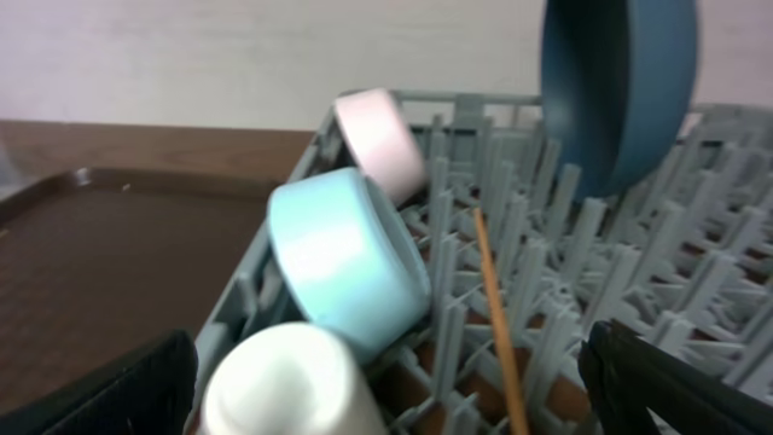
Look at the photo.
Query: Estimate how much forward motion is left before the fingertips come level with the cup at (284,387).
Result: 3.8 centimeters
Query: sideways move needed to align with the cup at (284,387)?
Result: 3.8 centimeters to the left
